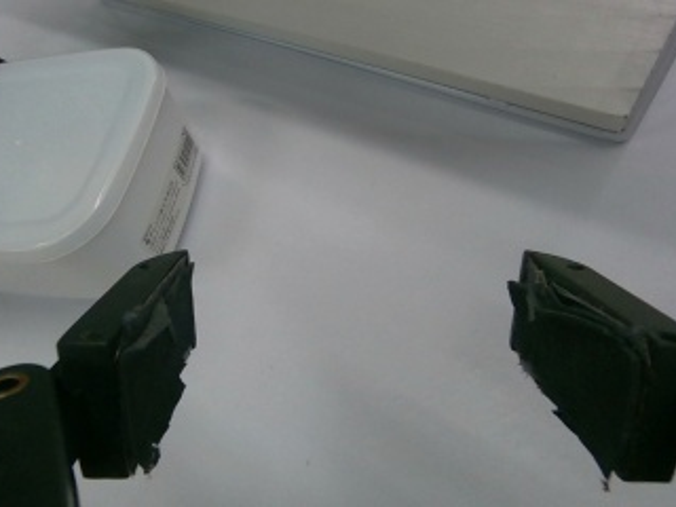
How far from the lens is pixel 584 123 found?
213mm

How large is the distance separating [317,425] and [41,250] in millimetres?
125

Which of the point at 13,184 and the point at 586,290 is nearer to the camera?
the point at 586,290

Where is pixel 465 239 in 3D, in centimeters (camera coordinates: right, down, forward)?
(5.5, -0.6, 20.4)

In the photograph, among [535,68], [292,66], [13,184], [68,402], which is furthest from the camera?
[292,66]

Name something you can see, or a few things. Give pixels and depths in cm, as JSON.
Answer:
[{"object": "container", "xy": [26, 159], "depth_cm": 18.8}]

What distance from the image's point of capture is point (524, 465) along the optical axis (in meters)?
0.16

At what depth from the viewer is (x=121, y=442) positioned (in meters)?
0.07

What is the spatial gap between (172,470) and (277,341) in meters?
0.07

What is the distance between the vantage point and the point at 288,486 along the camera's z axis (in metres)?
0.17

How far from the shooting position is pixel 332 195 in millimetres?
228

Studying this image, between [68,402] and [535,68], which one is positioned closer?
[68,402]

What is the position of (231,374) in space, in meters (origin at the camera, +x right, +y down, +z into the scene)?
(-0.046, 0.052, 0.194)

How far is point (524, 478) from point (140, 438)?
0.14 meters

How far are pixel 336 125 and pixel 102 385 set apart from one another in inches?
8.19

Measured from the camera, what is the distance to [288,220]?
0.743ft

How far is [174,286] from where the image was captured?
0.09 meters

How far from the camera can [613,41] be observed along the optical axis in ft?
0.73
